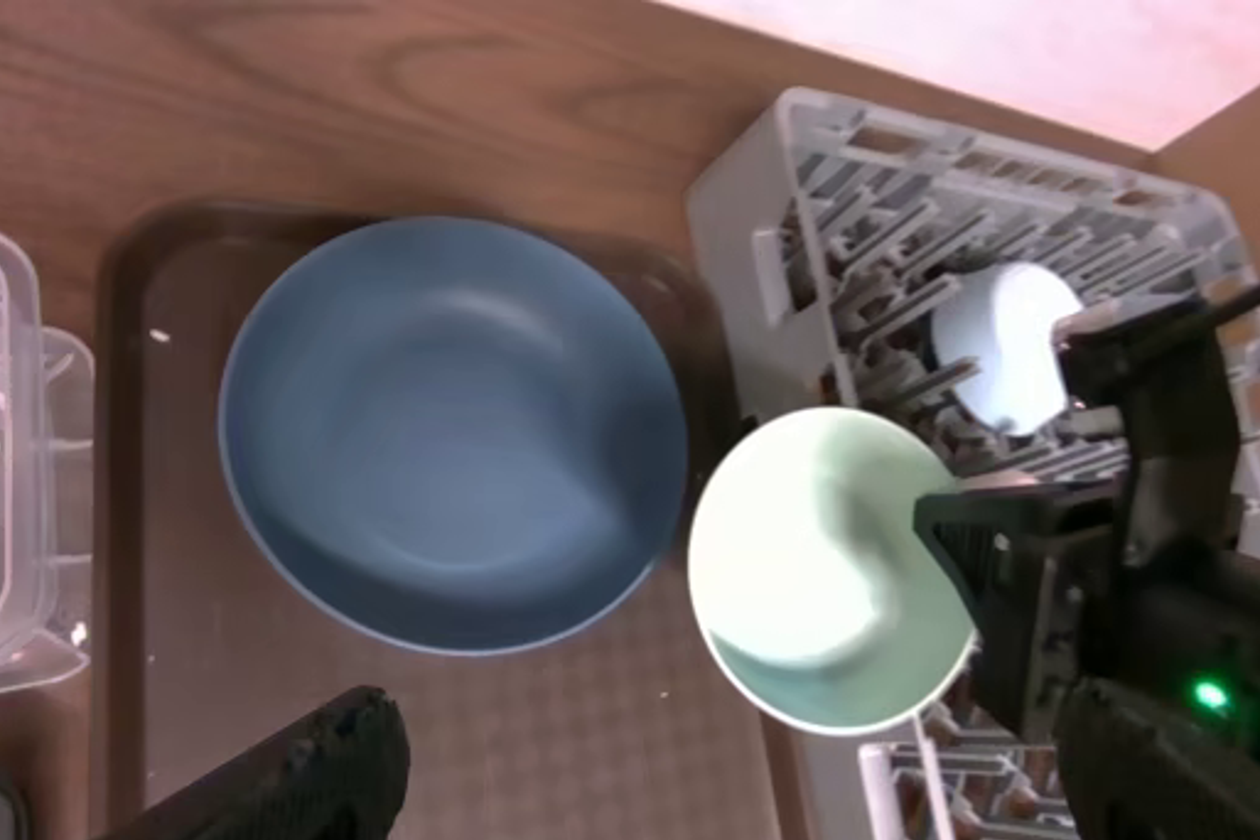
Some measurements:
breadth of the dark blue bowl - 200 mm
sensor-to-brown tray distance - 383 mm
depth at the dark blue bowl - 393 mm
